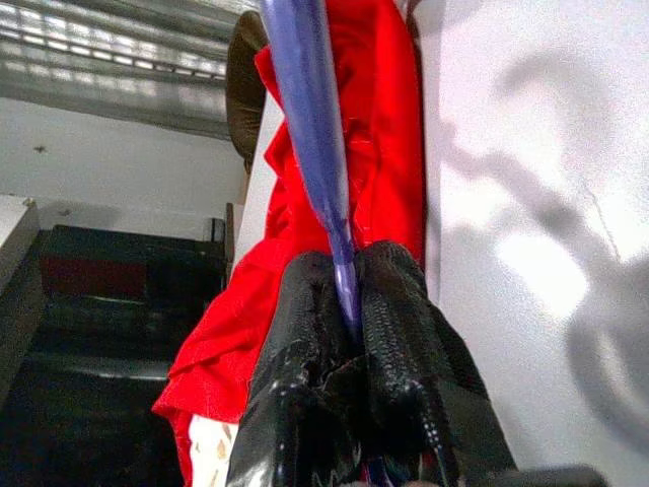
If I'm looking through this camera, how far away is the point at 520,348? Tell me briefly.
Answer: Roughly 12.7 cm.
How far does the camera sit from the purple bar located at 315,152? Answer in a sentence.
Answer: The depth is 6.4 cm.
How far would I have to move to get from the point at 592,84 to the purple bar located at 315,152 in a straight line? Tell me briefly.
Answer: Estimated: 10.5 cm.
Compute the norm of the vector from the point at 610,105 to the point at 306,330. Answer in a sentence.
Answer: They're about 11.0 cm apart.
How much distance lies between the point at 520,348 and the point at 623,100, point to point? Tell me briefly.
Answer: Roughly 7.7 cm.
